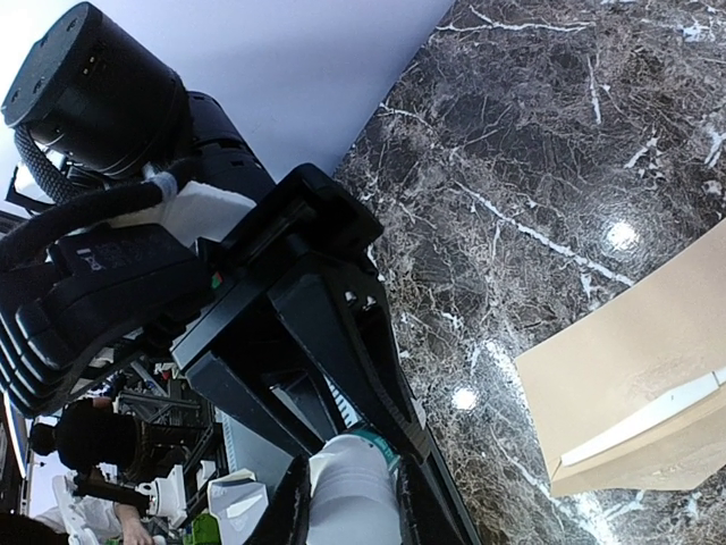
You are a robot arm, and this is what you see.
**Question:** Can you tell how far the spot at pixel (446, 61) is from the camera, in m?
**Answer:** about 0.486 meters

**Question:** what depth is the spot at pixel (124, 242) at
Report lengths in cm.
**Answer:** about 7.3 centimeters

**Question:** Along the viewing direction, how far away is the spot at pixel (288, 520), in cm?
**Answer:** about 6.4 centimeters

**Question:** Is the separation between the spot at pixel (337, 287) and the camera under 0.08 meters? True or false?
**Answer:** false

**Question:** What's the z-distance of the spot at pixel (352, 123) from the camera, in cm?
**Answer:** about 63.6 centimeters

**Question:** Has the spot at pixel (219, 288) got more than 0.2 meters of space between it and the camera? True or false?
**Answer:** false

